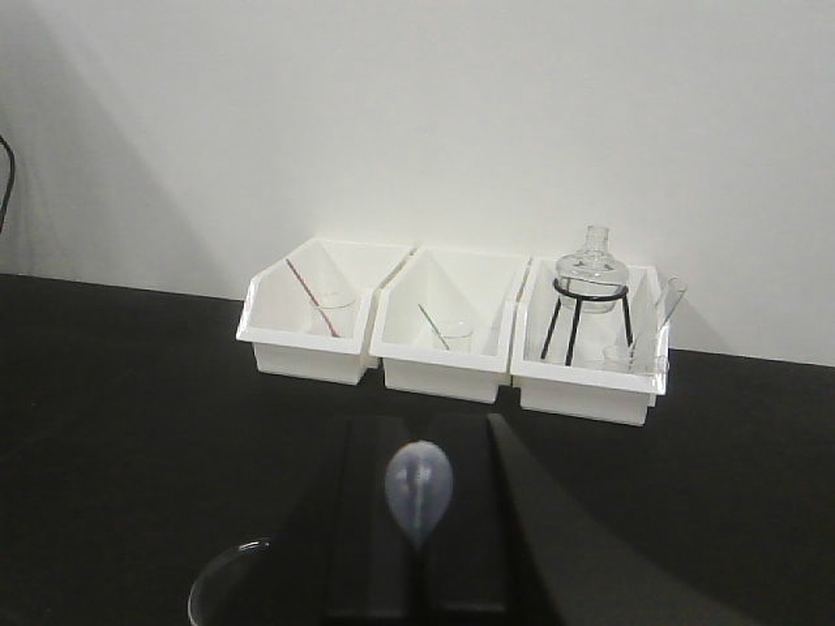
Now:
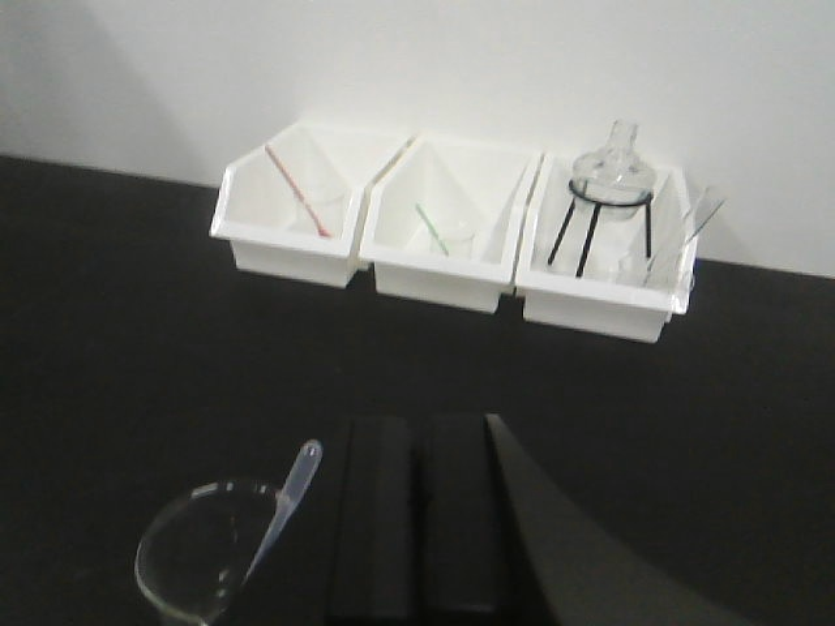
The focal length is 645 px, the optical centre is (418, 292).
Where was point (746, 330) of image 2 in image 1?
[727, 410]
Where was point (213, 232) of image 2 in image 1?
[238, 336]
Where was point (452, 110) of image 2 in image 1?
[448, 223]
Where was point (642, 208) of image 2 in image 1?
[619, 301]
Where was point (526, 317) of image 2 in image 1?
[523, 405]
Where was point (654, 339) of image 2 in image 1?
[640, 422]
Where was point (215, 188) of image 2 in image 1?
[240, 299]
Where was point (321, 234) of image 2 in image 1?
[334, 335]
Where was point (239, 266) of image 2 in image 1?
[260, 368]
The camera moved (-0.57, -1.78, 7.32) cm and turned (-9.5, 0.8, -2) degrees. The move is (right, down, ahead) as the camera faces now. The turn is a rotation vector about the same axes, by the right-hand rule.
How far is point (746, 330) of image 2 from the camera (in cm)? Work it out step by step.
Match in image 1: (727, 410)
Lens distortion: small
Corrected for the turn = (727, 410) rotated by (9.5, -0.8, 2) degrees = (708, 312)
Parallax in x = 708 - 746 = -38 px
Pixels from centre = 708 - 418 = 290 px
Depth = (focal length * move right - pixels from centre * move ahead) / parallax = (645 * (-0.57) - 290 * 7.32) / (-38) = (-367.65 - 2122.8) / (-38) = -2490.45 / (-38) = 65.5 cm
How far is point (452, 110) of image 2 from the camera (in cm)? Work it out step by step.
Match in image 1: (448, 223)
Lens distortion: small
Corrected for the turn = (448, 223) rotated by (9.5, -0.8, 2) degrees = (444, 113)
Parallax in x = 444 - 452 = -8 px, too small to triangulate
Depth ~ 76.4 cm
